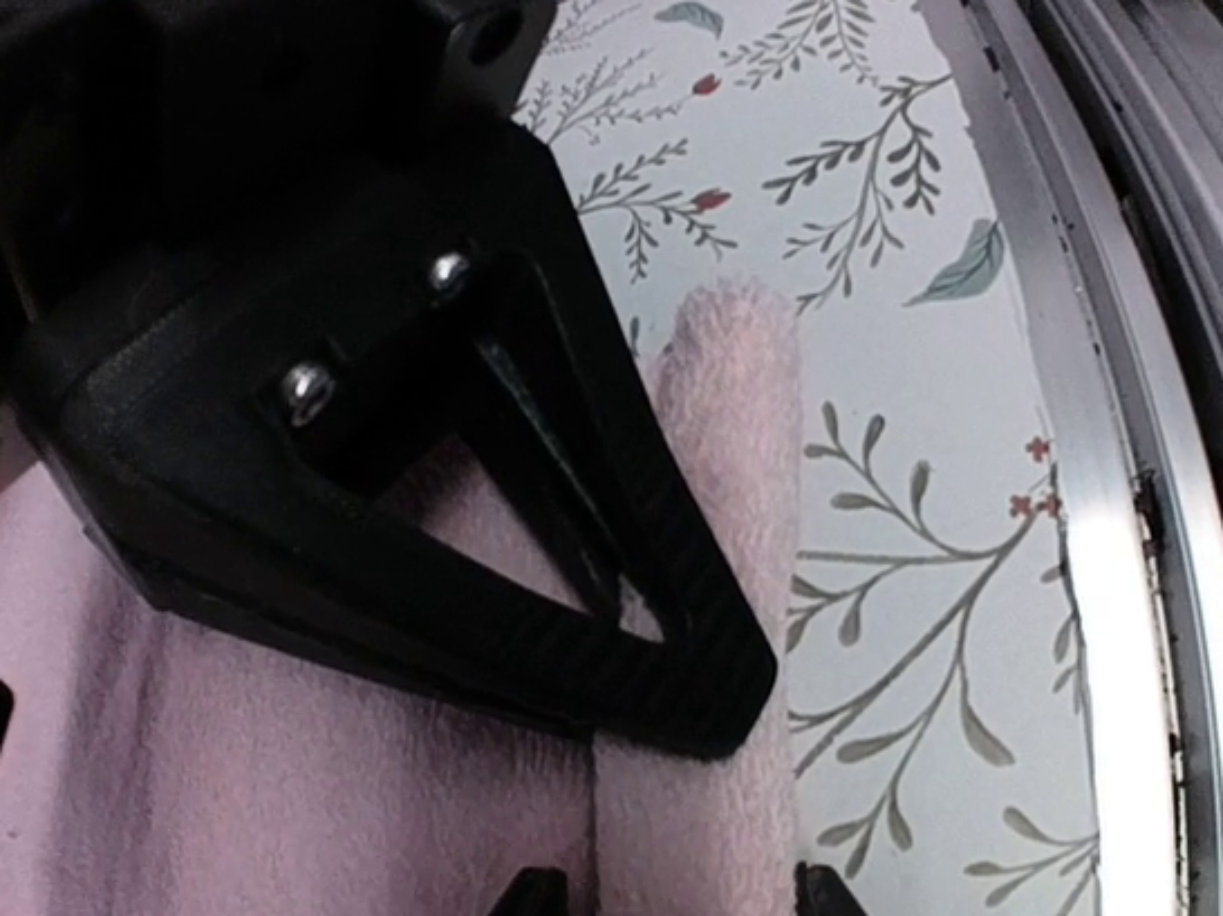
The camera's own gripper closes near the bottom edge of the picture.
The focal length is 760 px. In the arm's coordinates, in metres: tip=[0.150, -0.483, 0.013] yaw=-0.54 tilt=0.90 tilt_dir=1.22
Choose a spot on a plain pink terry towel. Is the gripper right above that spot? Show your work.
Plain pink terry towel: at (245, 847)
Going straight down, the gripper lands at: (676, 899)
Error right in the image ≈ -0.072 m
Error up in the image ≈ 0.001 m
Image right, in the arm's axes = (cos(yaw), sin(yaw)) = (cos(-0.54), sin(-0.54)) = (0.858, -0.514)
Image up, in the arm's axes = (-sin(yaw), cos(yaw)) = (0.514, 0.858)
Move = error right × image right + error up × image up = -0.072 × (0.858, -0.514) + 0.001 × (0.514, 0.858) = (-0.061, 0.038) m
New position = tip + move = (0.150, -0.483) + (-0.061, 0.038) = (0.089, -0.445) m
Length of the move = √((-0.061)² + 0.038²) = 0.072 m
Lined up (within 0.02 m)? 0.072 ≥ 0.02, so no
